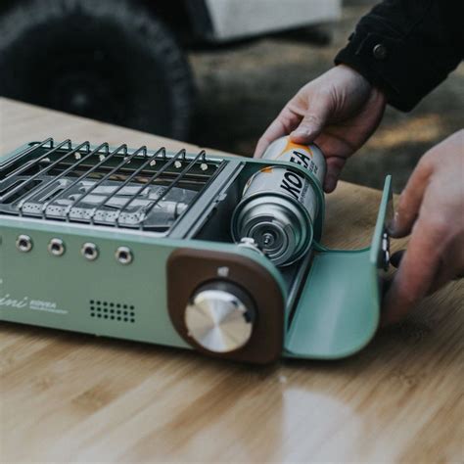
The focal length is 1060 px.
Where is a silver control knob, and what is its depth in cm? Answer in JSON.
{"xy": [220, 317], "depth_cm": 76.8}
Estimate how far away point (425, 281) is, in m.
0.801
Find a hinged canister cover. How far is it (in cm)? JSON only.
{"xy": [341, 298], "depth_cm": 84.2}
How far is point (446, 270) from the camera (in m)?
0.806
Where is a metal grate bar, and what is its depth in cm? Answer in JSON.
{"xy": [105, 176], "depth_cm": 88.8}
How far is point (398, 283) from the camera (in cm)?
80.6
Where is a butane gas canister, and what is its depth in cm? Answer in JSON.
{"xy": [281, 203], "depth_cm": 87.2}
